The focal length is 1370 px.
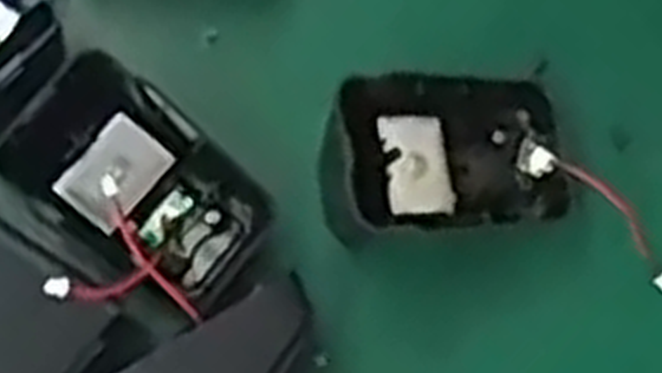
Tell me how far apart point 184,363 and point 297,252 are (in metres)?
0.057

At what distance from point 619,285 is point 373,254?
0.070m

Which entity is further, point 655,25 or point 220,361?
point 655,25

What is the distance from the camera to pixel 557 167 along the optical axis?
1.260 ft

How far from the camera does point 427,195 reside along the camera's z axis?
37.9 centimetres

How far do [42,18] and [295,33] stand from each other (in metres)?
0.078

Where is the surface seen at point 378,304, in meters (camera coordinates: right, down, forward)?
(0.013, 0.033, 0.384)

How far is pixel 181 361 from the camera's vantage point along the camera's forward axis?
13.55 inches

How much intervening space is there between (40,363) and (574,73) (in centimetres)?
17.5

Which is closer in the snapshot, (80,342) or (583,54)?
(80,342)

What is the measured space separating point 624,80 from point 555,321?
7.7 centimetres

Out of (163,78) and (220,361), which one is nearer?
(220,361)

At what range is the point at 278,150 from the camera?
0.397m

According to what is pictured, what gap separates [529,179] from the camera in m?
0.386

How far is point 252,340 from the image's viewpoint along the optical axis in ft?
1.153

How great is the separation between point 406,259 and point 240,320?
0.059 m

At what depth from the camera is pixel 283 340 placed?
0.354 metres

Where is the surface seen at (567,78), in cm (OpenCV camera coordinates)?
(7.1, -3.2, 40.7)

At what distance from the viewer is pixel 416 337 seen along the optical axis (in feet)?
1.253

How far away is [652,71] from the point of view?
1.334 ft

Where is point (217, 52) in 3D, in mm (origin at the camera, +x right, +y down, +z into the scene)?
(-34, -39, 407)
